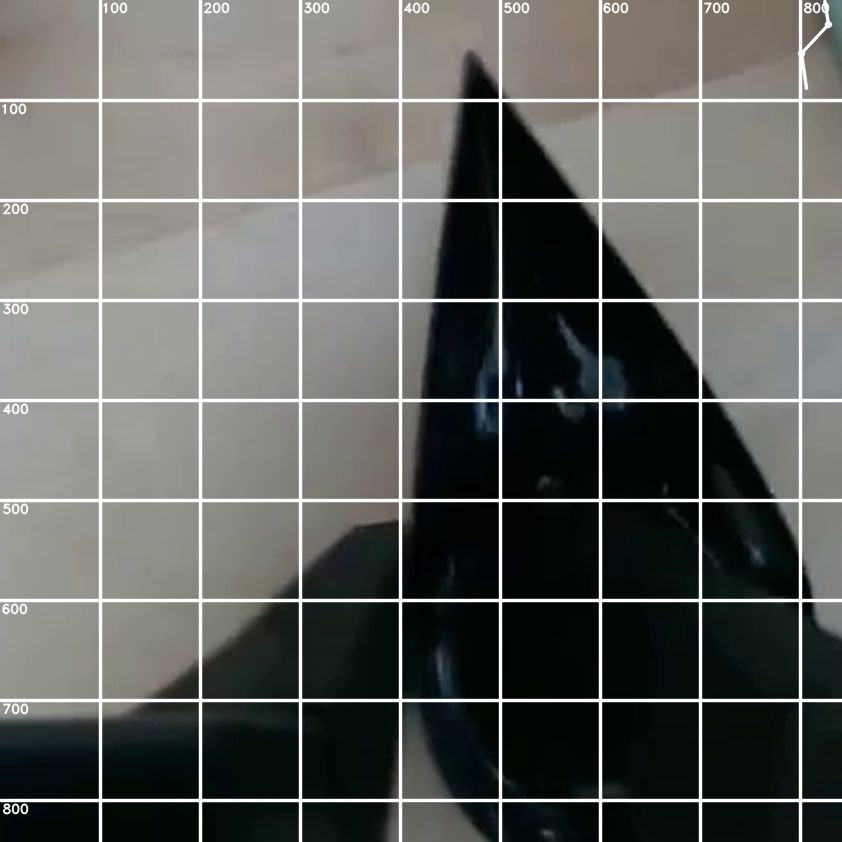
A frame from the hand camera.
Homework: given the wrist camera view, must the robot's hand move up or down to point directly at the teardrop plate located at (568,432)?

up

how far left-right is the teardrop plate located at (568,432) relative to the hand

0.4 inches right

